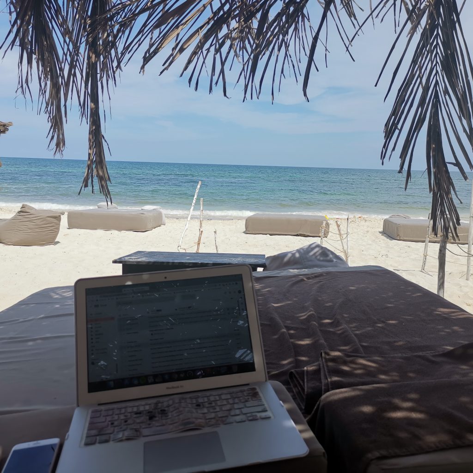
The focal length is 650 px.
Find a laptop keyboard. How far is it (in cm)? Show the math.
Position in the image: (174, 415)
Endpoints: (86, 429), (263, 401)
Span in the image = sqrt((263 - 86)**2 + (429 - 401)**2) = 179 px
Physical span ~ 28.5 cm
Depth = focal length * physical span / span in the image = 650 * 28.5 / 179 = 103.5 cm
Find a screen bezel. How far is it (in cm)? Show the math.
Position in the image: (171, 385)
Endpoints: (75, 349), (258, 322)
Span in the image = sqrt((258 - 75)**2 + (349 - 322)**2) = 185 px
Physical span ~ 31.2 cm
Depth = focal length * physical span / span in the image = 650 * 31.2 / 185 = 109.6 cm
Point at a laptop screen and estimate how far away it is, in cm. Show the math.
Position in the image: (166, 332)
Endpoints: (87, 342), (247, 321)
Span in the image = sqrt((247 - 87)**2 + (342 - 321)**2) = 161 px
Physical span ~ 27.4 cm
Depth = focal length * physical span / span in the image = 650 * 27.4 / 161 = 110.6 cm
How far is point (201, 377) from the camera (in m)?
1.083
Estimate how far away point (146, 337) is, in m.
1.090
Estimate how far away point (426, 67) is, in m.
1.437
